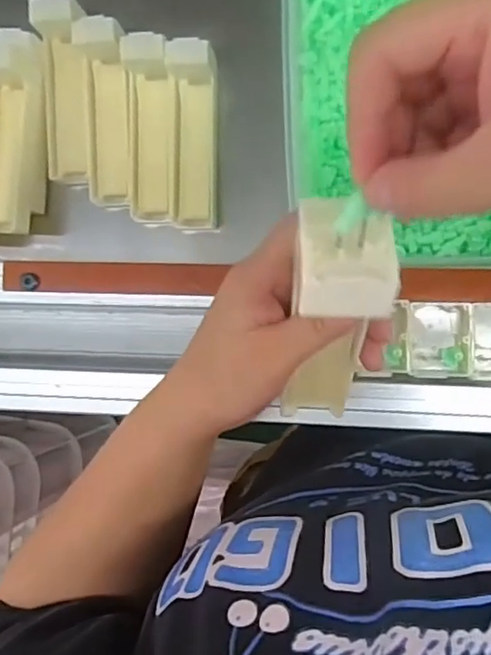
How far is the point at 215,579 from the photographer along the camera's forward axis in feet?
0.830

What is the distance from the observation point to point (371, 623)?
22.5 centimetres

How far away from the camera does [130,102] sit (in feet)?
1.701

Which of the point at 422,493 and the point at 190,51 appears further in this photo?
the point at 190,51

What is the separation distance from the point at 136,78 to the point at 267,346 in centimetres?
35.3

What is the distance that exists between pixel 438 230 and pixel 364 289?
0.762 feet

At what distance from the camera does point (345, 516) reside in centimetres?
27.6

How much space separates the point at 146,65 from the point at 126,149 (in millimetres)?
69

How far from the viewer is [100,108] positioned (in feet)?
1.712

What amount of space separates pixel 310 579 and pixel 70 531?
13.7cm

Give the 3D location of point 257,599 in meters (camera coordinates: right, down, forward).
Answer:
(0.005, 0.108, 0.239)

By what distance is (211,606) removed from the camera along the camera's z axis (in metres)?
0.241

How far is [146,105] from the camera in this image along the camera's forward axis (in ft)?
1.695

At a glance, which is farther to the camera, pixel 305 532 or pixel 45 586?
pixel 45 586

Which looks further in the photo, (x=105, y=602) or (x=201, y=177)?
(x=201, y=177)

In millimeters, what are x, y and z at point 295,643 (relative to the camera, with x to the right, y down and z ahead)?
(19, 118, 222)

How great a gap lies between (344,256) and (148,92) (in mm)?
347

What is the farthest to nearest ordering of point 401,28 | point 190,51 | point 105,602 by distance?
point 190,51 → point 105,602 → point 401,28

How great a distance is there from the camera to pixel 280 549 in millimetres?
262

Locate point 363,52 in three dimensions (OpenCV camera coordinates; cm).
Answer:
(3.4, -7.8, 17.2)

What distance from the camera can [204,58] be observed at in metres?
0.484

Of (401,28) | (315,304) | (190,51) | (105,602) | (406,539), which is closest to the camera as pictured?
(401,28)
